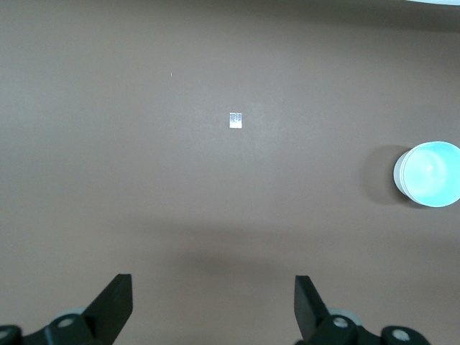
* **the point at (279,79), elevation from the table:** 0 mm
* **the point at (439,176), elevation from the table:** 16 mm
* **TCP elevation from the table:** 401 mm
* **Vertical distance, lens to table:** 563 mm
